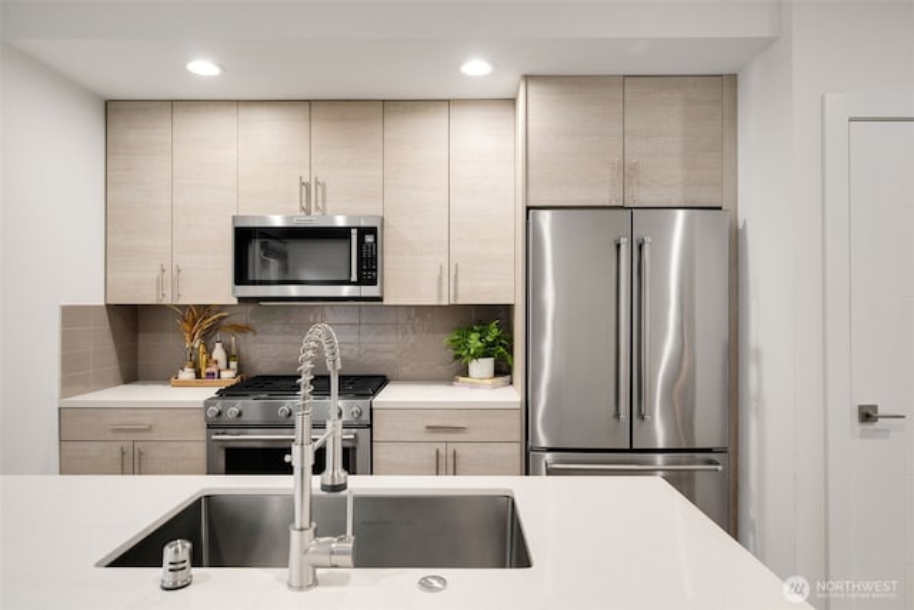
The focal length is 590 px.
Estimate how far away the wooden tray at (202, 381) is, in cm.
316.0
